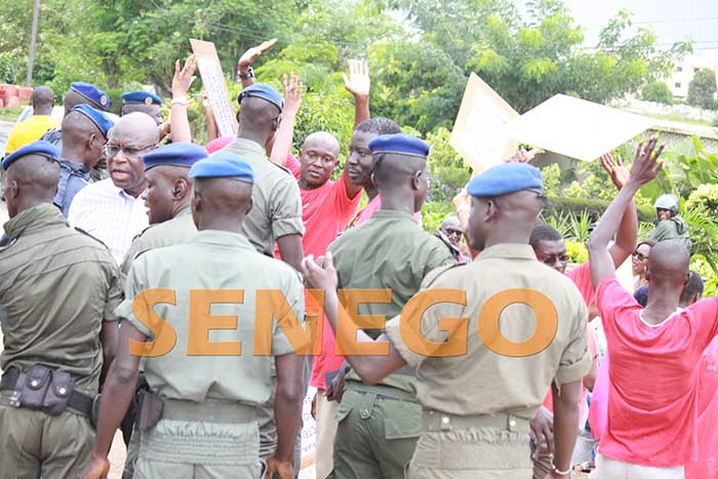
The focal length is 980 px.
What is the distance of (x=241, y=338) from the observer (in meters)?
3.72

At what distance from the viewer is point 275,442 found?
15.5ft

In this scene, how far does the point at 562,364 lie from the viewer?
3.77 metres

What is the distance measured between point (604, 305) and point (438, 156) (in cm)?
1641

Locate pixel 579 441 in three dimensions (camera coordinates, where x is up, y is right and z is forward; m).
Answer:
(-1.50, 1.63, 7.25)

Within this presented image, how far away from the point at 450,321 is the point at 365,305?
0.74 meters

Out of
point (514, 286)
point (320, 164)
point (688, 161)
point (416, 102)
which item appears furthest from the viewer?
point (416, 102)

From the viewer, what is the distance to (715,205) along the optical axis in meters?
16.6

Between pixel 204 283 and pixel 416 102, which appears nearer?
pixel 204 283

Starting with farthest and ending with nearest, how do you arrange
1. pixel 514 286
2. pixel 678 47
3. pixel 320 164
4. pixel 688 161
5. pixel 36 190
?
pixel 678 47
pixel 688 161
pixel 320 164
pixel 36 190
pixel 514 286

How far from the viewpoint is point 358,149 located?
17.4 feet

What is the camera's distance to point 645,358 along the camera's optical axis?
15.4ft

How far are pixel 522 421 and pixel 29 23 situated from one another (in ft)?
164

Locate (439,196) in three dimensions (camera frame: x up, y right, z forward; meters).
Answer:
(0.90, 1.68, 20.47)

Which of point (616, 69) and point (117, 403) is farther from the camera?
point (616, 69)

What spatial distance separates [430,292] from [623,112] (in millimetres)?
2218

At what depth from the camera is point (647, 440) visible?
4.82 m

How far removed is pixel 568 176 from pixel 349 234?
21.7 metres

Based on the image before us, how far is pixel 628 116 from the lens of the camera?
522cm

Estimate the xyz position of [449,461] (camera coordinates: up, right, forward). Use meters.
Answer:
(-0.81, 0.33, 3.58)

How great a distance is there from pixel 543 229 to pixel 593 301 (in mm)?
599

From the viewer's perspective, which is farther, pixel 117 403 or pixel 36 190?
pixel 36 190

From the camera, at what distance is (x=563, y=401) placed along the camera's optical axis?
3.86 m
